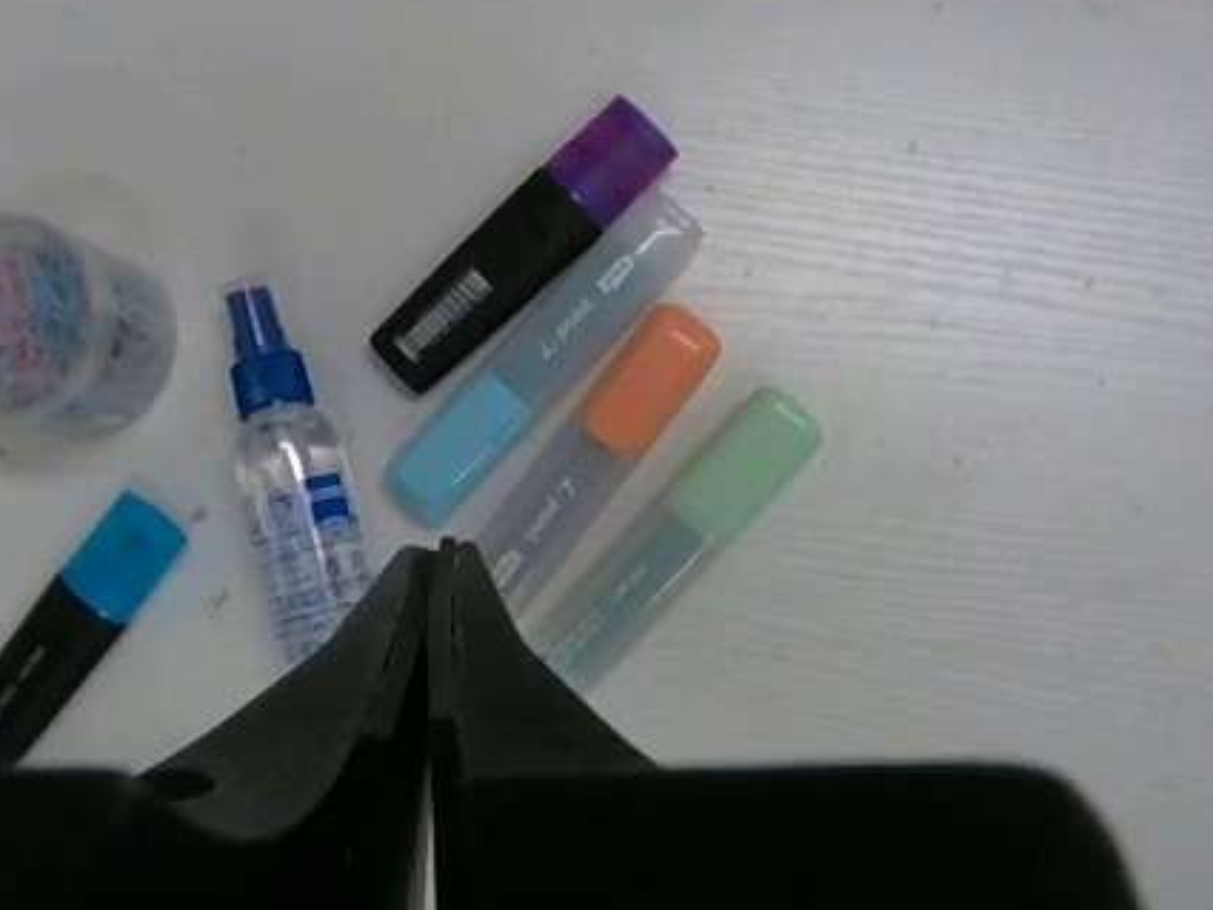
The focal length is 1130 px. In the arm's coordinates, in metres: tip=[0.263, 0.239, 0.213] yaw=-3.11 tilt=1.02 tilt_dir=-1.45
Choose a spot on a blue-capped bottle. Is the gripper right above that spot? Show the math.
Blue-capped bottle: pixel (292, 463)
Going straight down, the gripper lands at: (555, 575)
Gap right in the image ~ -0.073 m
Gap up in the image ~ 0.032 m
Image right, in the arm's axes = (cos(yaw), sin(yaw)) = (cos(-3.11), sin(-3.11)) = (-1.000, -0.032)
Image up, in the arm's axes = (-sin(yaw), cos(yaw)) = (0.032, -1.000)
Move = gap right * image right + gap up * image up = -0.073 * (-1.000, -0.032) + 0.032 * (0.032, -1.000) = (0.074, -0.030) m
New position = tip + move = (0.263, 0.239) + (0.074, -0.030) = (0.337, 0.209) m
Distance to move = sqrt(0.074**2 + (-0.030)**2) = 0.080 m
Lined up (within 0.02 m)? 0.080 >= 0.02, so no
